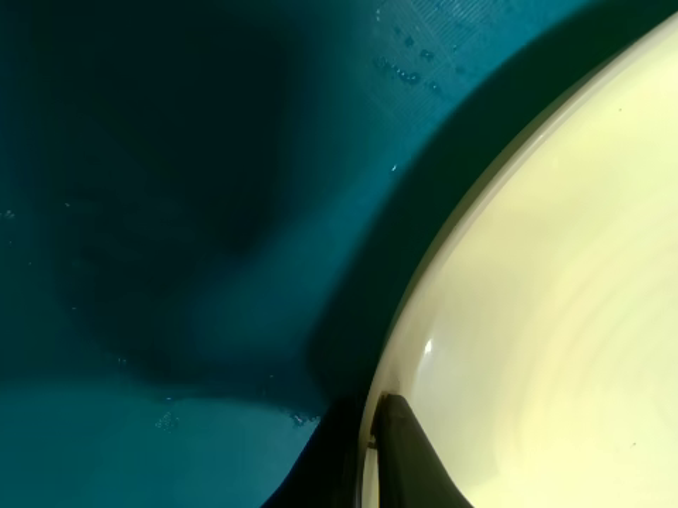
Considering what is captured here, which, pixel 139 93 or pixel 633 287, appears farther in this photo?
pixel 633 287

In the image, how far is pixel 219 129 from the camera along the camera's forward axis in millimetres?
73

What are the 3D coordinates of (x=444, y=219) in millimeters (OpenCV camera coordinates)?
(19, -6, 80)

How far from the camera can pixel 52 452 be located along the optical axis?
0.094 m

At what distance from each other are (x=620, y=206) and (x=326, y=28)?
62mm

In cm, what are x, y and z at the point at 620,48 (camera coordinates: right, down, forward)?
(4.6, -3.4, 7.2)

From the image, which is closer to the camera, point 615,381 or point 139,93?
point 139,93

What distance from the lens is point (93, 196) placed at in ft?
0.246

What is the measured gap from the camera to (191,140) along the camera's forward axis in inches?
2.88

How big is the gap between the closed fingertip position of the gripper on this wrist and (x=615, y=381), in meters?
0.058

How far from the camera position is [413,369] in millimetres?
91

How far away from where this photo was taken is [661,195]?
8.3cm

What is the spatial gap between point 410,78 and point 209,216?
1.58 inches

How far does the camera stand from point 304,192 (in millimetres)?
79

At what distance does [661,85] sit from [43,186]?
4.05 inches

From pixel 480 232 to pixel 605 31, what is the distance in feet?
0.124

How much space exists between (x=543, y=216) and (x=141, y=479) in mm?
97

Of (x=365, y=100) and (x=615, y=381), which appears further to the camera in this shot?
(x=615, y=381)

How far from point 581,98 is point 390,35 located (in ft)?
0.109

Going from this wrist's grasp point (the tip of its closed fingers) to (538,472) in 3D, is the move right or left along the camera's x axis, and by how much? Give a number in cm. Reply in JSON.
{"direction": "right", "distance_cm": 4.3}

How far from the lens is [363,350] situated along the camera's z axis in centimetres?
9.0

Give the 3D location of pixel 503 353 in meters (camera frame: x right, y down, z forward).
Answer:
(0.034, 0.020, 0.092)

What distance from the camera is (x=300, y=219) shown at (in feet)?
0.264

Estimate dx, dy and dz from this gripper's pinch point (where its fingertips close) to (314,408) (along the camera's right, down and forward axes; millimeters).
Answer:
(-10, -2, 2)
